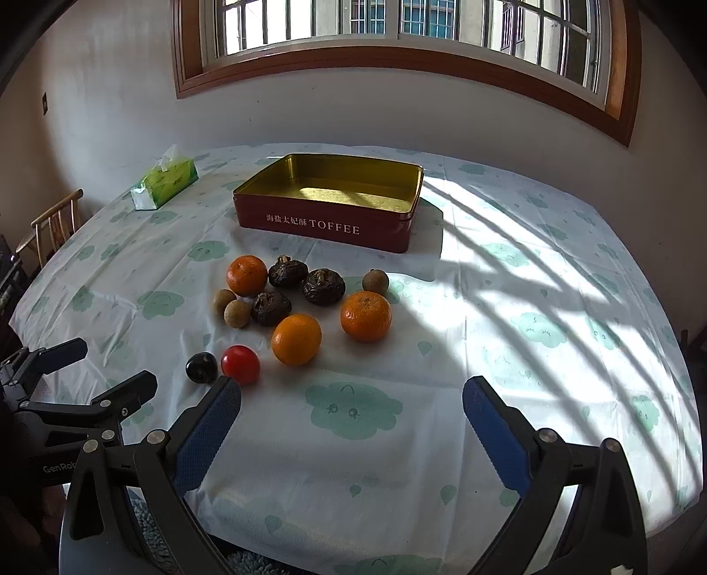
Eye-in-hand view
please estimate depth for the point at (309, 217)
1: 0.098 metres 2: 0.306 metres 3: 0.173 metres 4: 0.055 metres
2
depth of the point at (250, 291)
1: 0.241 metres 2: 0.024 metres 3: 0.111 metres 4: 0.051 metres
1
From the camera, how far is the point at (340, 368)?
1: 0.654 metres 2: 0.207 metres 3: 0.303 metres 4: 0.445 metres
2
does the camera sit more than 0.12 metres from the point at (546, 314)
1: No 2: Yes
2
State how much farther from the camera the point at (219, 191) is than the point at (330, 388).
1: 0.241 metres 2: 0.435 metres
1
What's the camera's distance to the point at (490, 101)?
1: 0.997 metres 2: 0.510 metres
2
